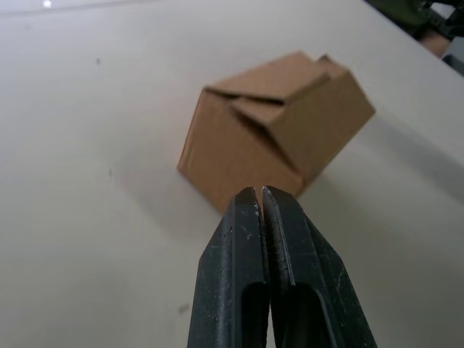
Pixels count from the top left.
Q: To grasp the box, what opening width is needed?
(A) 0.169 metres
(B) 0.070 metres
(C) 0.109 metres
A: B
